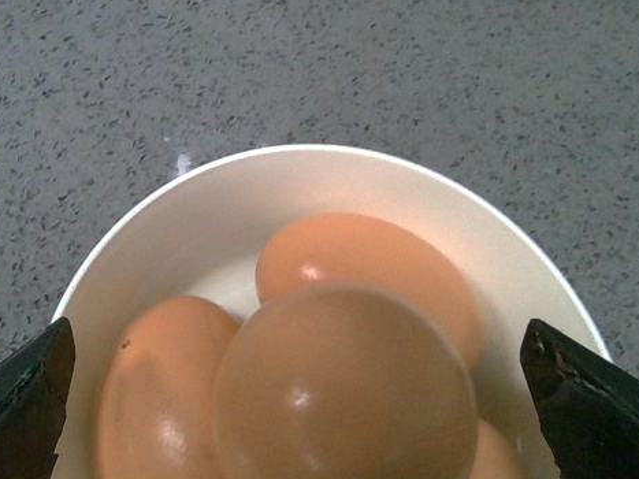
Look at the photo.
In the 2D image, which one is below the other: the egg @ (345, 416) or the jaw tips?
In the 2D image, the egg @ (345, 416) is below the jaw tips.

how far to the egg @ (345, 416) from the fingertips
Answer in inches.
The egg @ (345, 416) is 1.0 in away.

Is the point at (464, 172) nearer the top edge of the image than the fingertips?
Yes.

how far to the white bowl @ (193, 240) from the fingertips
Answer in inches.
The white bowl @ (193, 240) is 1.8 in away.

